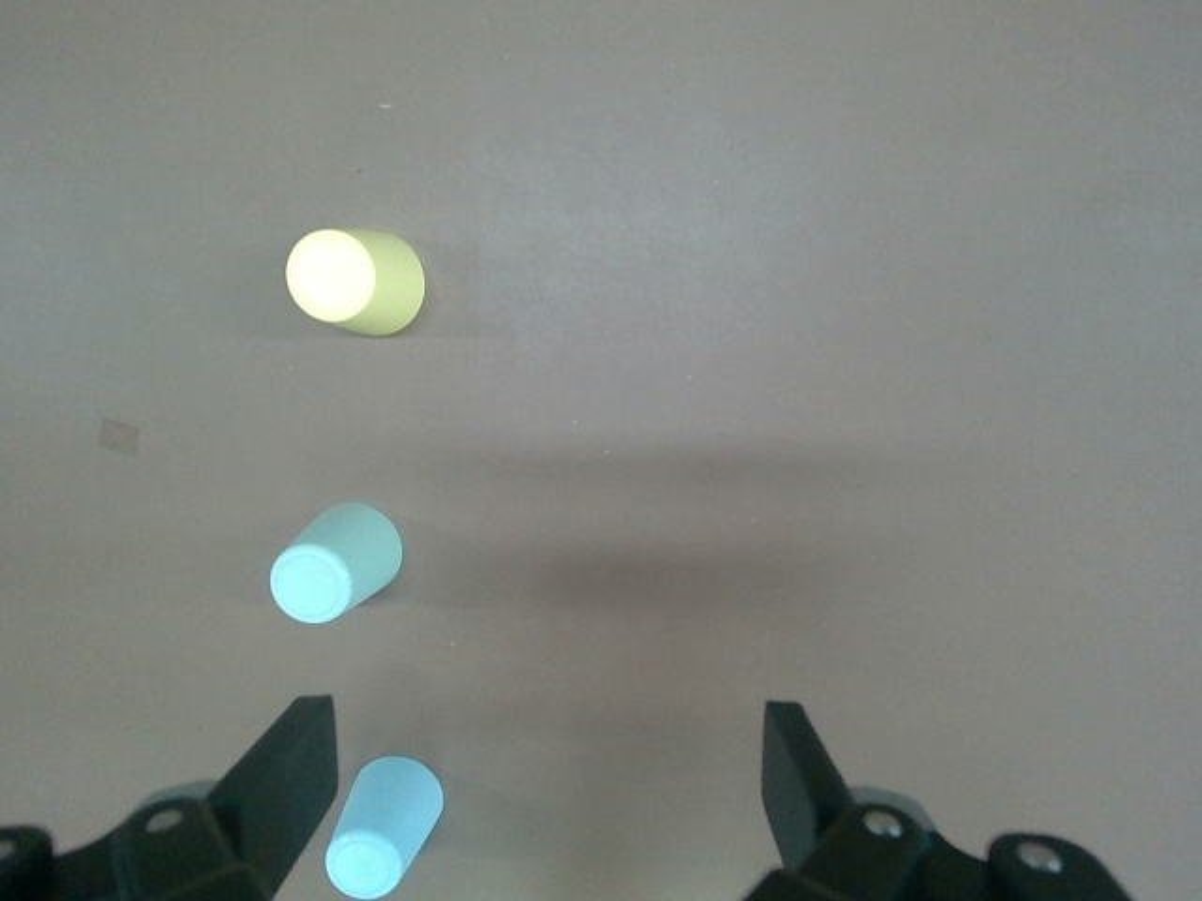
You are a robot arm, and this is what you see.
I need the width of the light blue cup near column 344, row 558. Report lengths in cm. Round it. Just about 6 centimetres.
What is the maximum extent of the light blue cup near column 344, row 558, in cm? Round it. around 10 centimetres
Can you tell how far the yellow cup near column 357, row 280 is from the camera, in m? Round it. It's about 0.45 metres away.
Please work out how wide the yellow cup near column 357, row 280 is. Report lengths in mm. 64 millimetres
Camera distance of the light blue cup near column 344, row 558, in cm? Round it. 49 centimetres, roughly.
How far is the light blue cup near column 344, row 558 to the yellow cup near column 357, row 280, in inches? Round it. They're about 7 inches apart.
